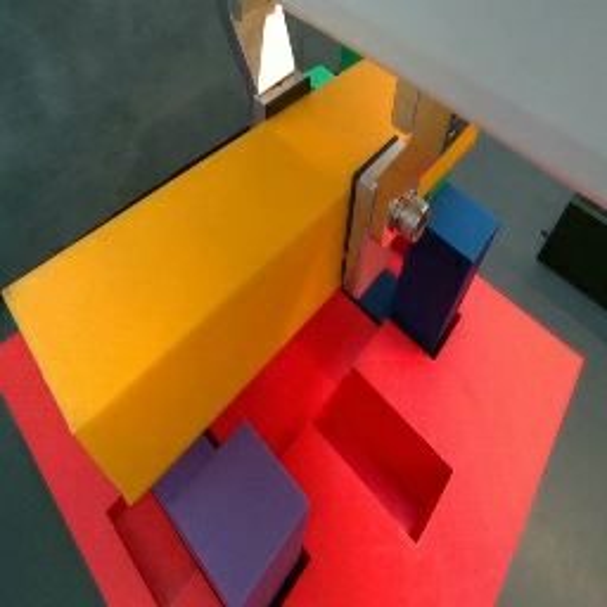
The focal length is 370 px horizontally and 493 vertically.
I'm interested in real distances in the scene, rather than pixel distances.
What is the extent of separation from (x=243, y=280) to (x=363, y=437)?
0.15m

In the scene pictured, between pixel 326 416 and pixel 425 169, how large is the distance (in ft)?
0.46

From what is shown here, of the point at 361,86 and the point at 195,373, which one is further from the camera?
the point at 361,86

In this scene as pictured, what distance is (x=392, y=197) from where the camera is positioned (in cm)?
10.5

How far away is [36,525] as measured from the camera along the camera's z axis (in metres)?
0.20

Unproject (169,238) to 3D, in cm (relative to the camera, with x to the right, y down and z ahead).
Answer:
(-3.3, -1.3, 9.7)

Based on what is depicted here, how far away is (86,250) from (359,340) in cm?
15.7

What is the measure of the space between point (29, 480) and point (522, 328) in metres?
0.30

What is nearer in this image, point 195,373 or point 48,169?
point 195,373

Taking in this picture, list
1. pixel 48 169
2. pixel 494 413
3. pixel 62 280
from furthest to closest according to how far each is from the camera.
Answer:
1. pixel 48 169
2. pixel 494 413
3. pixel 62 280

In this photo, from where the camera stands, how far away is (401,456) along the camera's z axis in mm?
201

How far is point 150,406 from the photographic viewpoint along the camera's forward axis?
3.31 inches

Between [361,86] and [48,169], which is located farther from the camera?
[48,169]

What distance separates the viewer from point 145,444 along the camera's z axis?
0.294 ft

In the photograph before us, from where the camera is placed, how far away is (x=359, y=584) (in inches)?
5.93

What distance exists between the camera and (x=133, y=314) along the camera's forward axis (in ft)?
0.28

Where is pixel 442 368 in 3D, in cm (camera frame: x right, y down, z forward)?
(8.0, 2.6, 20.2)

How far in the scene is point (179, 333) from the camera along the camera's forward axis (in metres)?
0.08

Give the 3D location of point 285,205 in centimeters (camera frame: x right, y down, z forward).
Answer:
(-0.3, -2.2, 10.6)

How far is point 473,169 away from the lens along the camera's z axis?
38.6cm

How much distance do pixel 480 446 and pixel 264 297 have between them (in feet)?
0.46

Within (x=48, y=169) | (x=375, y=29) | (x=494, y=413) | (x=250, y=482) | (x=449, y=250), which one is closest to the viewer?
(x=375, y=29)

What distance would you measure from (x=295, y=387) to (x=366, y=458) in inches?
2.34
